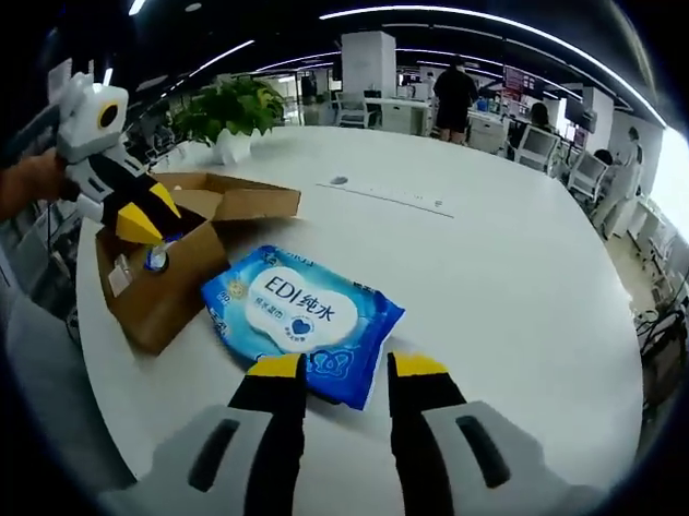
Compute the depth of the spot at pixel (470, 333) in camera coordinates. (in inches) 8.0
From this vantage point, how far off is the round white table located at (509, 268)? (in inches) 10.4
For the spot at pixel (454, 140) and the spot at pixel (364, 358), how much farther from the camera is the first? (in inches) 78.2
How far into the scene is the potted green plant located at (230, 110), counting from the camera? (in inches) 20.4
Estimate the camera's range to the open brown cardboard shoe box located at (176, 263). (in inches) 7.5
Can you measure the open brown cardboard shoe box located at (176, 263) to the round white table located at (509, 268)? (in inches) 16.3
